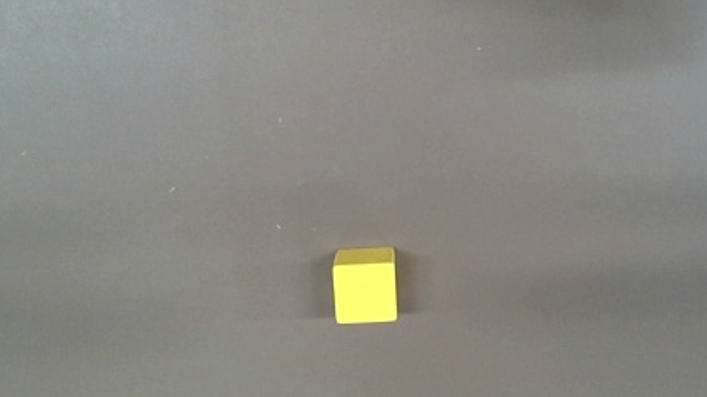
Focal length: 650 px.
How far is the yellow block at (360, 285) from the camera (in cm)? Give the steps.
True size: about 4.8 cm
Opposite edges: (335, 287), (396, 284)
Size in pixels = sqrt((396 - 335)^2 + (287 - 284)^2) = 61 px
Depth = focal length * true size / size in pixels = 650 * 4.8 / 61 = 51.1 cm
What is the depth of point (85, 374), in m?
0.59
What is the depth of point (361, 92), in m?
0.53
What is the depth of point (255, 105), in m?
0.54
